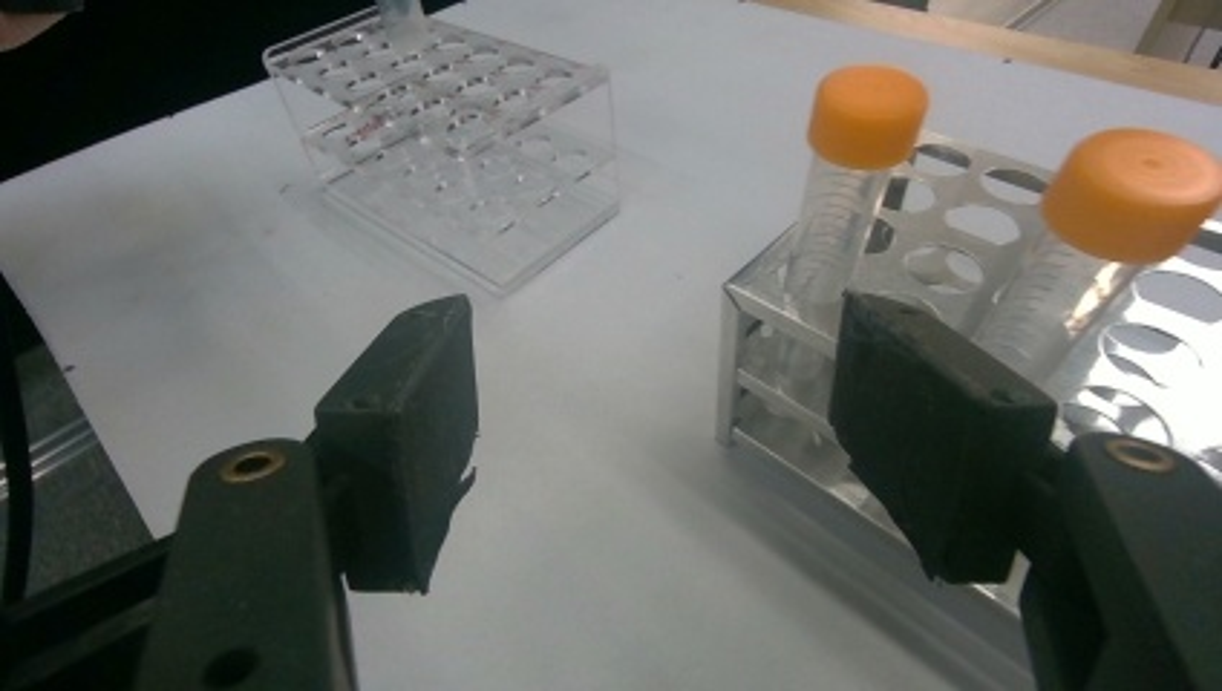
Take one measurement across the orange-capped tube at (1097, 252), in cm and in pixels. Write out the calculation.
True span ≈ 2.0 cm
Edge pixels: (1044, 200), (1128, 283)
Span in pixels = √((1128 - 1044)² + (283 - 200)²) = 118 px
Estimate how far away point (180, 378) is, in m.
0.258
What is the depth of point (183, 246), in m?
0.321
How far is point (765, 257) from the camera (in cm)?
17.0
